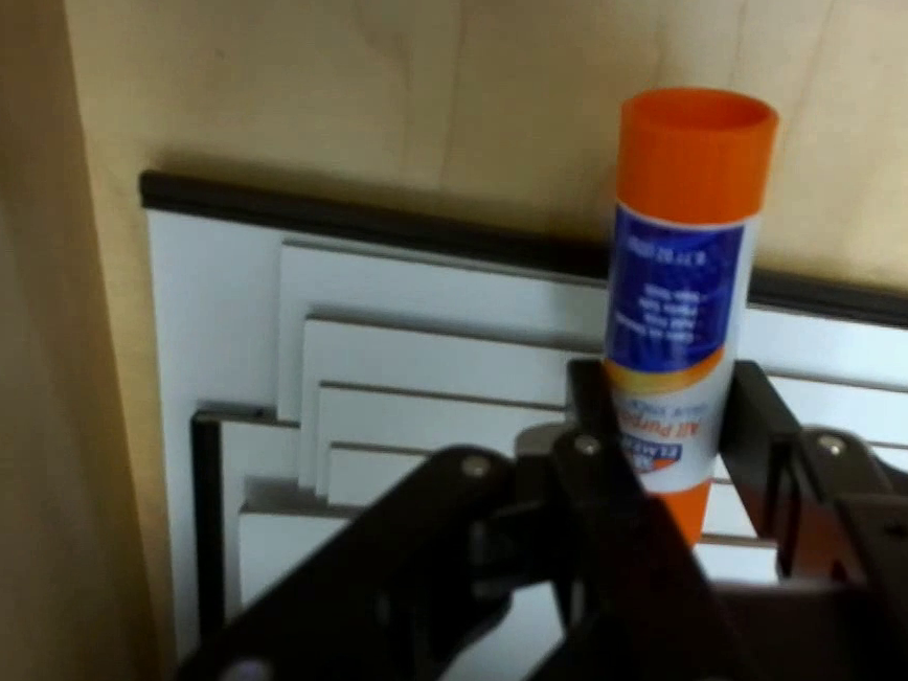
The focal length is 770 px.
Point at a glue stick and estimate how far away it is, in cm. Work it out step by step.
Pixel: (678, 282)
Endpoints: (609, 300), (740, 324)
Size in the image = √((740 − 609)² + (324 − 300)²) = 133 px
True size ≈ 2.6 cm
Distance = focal length × true size / size in the image = 770 × 2.6 / 133 = 15.1 cm
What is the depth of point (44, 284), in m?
0.16
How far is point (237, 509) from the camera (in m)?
0.21
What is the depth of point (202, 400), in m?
0.20
